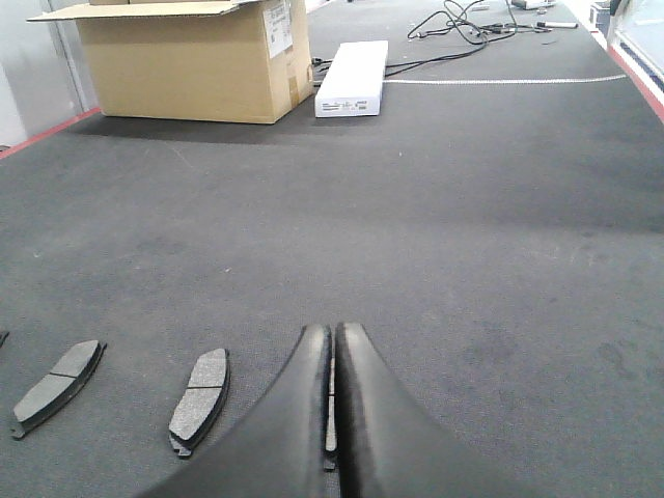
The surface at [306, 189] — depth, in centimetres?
82.0 centimeters
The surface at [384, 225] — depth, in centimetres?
70.2 centimeters
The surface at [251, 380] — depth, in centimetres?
47.8 centimeters
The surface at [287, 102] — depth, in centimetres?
116.0 centimeters
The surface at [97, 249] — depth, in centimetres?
70.5 centimeters
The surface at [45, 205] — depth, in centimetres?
84.2 centimeters
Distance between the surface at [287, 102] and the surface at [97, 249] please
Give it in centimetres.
59.8 centimeters
